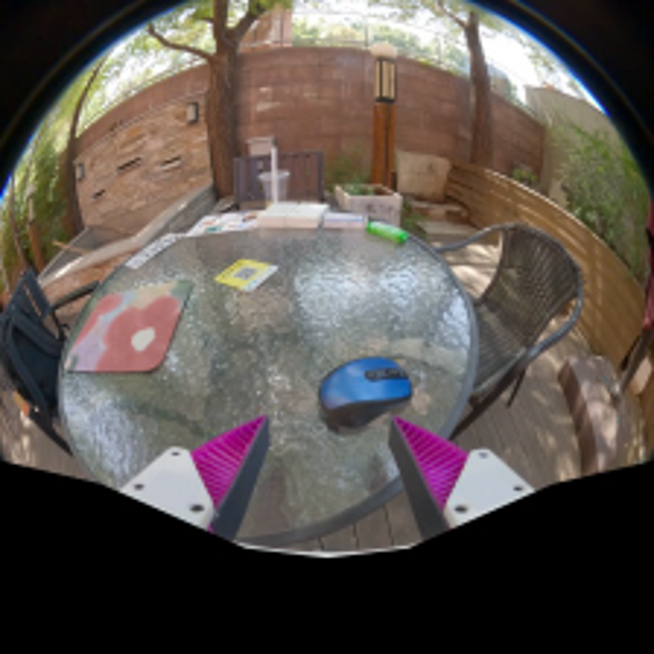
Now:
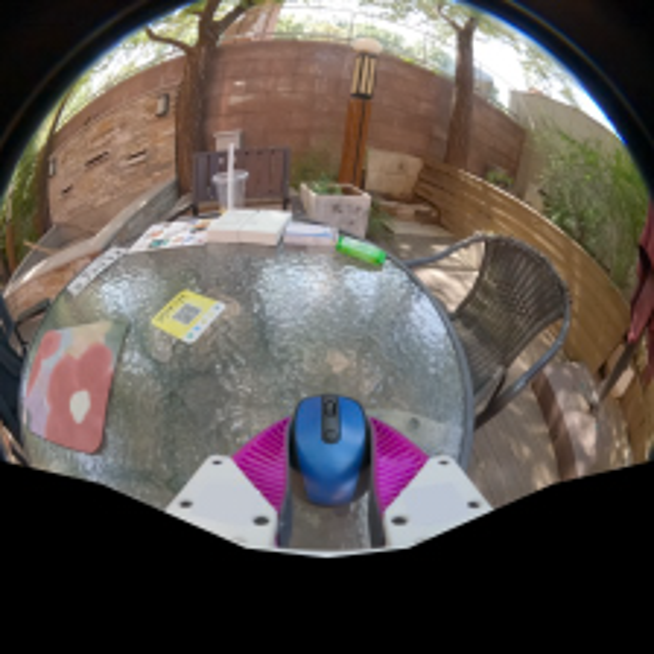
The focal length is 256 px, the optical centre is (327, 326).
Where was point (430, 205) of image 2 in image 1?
[461, 205]
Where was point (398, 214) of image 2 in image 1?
[430, 214]
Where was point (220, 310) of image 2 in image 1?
[273, 271]
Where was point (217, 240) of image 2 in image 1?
[266, 226]
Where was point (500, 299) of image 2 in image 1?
[520, 283]
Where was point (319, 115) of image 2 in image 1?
[347, 120]
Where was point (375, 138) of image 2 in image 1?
[403, 141]
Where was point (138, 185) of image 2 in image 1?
[174, 191]
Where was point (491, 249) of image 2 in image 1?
[510, 237]
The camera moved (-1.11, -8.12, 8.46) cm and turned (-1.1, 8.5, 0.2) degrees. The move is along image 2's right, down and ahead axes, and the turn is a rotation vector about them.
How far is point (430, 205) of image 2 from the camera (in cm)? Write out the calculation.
Same point in image 1: (461, 205)
Lens distortion: too large to triangulate
Estimated depth ≈ 297.1 cm
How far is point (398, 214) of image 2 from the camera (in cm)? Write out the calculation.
Same point in image 1: (430, 214)
Lens distortion: too large to triangulate
Estimated depth ≈ 280.5 cm
